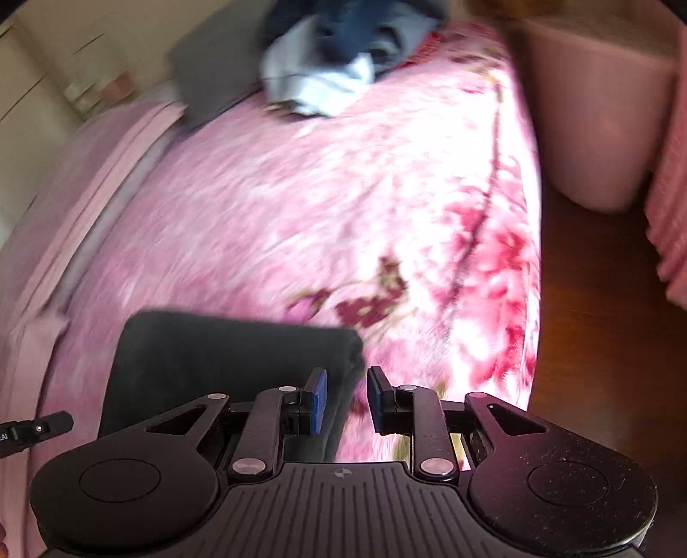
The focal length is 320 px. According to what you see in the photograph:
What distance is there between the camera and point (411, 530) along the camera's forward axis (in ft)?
0.134

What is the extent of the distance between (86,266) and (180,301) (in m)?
0.470

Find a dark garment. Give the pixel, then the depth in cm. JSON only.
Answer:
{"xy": [223, 356], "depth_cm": 24.1}

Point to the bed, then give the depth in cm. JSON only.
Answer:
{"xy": [301, 223], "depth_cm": 33.9}

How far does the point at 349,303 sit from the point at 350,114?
306mm

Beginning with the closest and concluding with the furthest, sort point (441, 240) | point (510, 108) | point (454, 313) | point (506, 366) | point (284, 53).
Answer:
point (506, 366) → point (454, 313) → point (441, 240) → point (510, 108) → point (284, 53)

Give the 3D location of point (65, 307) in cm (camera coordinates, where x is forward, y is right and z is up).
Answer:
(55.3, -65.9, -2.2)

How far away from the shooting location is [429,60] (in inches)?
15.62

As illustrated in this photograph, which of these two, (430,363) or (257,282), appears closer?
(430,363)

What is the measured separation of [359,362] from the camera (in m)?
0.196

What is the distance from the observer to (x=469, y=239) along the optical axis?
0.777ft

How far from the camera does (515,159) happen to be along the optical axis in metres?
0.252

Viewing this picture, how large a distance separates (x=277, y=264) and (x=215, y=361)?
0.125 metres

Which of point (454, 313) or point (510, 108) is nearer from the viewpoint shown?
point (454, 313)

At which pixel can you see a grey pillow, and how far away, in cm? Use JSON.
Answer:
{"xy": [211, 73], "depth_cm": 65.4}

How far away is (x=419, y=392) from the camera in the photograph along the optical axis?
95 mm

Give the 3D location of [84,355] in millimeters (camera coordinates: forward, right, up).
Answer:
(495, -529, -117)

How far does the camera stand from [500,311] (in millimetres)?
203

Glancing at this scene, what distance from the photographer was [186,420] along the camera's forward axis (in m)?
0.078

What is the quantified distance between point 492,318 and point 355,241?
141mm
